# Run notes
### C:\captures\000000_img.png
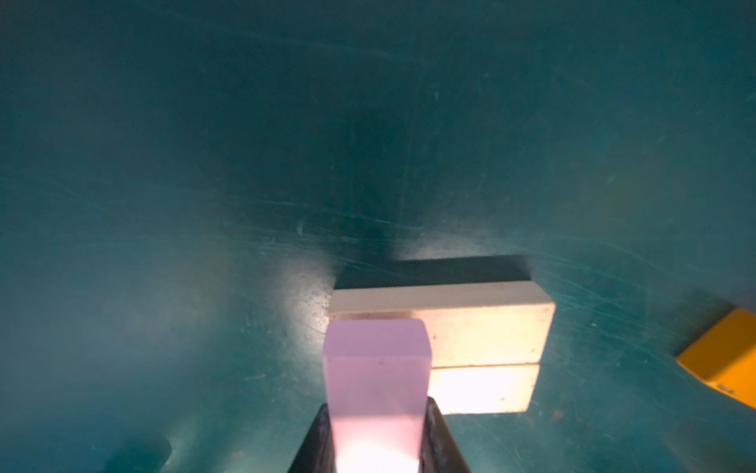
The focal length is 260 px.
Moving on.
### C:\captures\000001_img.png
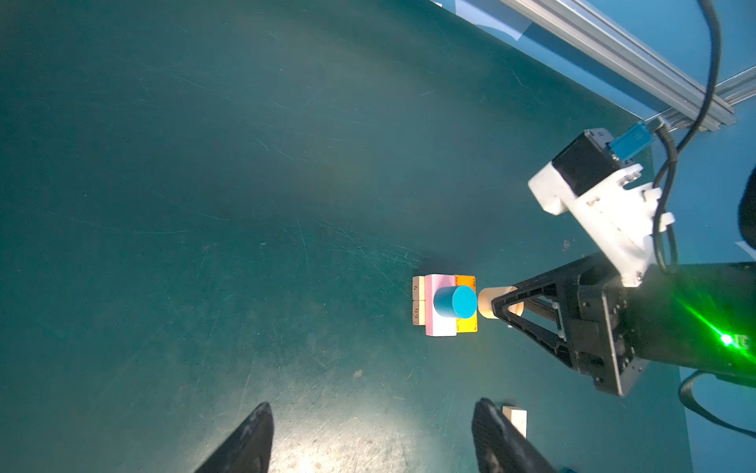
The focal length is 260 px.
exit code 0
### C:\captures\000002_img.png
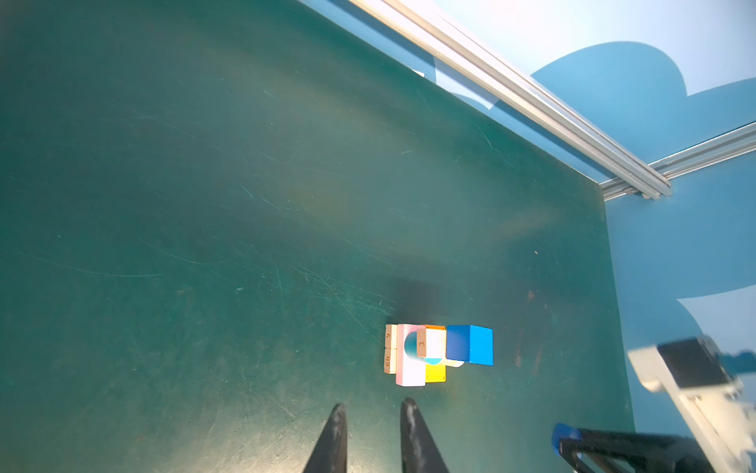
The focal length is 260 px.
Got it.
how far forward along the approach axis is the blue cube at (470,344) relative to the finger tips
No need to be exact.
Roughly 11 cm.
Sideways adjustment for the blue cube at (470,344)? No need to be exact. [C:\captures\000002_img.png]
Just about 9 cm to the right.
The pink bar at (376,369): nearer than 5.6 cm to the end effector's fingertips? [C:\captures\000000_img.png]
yes
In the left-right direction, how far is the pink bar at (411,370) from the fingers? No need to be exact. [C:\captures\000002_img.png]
Close to 4 cm to the right.
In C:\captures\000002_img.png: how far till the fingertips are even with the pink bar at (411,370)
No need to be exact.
It's 14 cm.
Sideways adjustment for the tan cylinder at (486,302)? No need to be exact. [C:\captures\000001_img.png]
I'd say 12 cm to the right.
